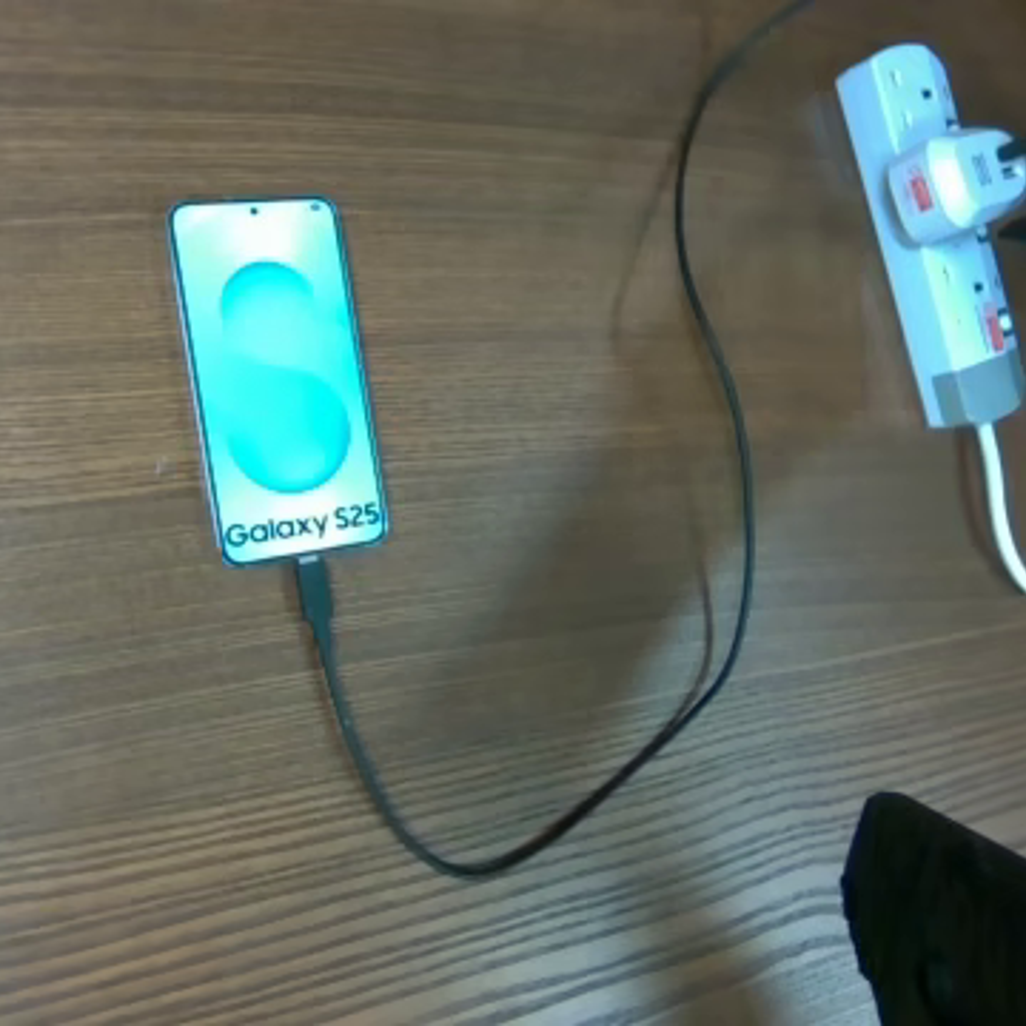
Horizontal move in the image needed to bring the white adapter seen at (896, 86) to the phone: left.
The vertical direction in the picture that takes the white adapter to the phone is down.
